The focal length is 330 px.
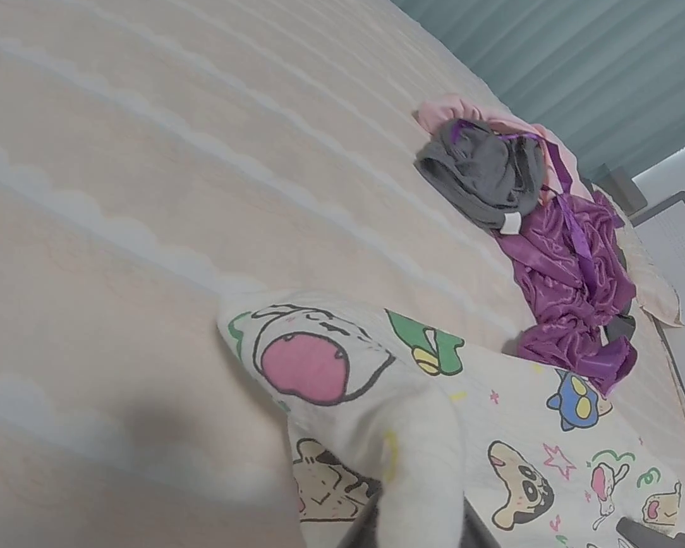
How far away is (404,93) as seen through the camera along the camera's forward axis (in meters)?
0.42

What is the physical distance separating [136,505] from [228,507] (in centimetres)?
3.1

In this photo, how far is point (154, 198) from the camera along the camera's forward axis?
150mm

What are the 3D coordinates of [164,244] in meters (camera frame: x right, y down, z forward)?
(-0.079, -0.014, 0.141)

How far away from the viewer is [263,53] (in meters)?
0.28

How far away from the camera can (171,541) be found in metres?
0.08

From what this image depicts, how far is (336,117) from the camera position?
0.920 feet

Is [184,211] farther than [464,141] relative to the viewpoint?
No

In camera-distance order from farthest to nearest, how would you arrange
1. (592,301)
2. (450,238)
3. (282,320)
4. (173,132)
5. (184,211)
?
(592,301) > (450,238) > (173,132) > (184,211) > (282,320)

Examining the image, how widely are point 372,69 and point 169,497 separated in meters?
0.47

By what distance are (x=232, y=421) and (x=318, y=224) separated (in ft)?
0.40

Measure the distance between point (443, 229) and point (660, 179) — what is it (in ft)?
6.22

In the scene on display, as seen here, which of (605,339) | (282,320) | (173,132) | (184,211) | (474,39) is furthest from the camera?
(474,39)

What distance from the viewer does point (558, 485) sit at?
0.12 metres

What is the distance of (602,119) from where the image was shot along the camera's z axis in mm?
1247

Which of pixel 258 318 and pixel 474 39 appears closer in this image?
pixel 258 318

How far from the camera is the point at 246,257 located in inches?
6.30

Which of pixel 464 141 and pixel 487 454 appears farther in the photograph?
pixel 464 141

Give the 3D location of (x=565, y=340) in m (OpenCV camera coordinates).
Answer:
(0.221, 0.062, 0.272)

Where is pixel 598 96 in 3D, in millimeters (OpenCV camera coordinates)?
(1146, -909, 1172)

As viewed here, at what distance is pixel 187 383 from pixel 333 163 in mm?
181

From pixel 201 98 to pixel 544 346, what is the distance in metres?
0.33

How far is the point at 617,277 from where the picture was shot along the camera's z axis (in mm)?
339
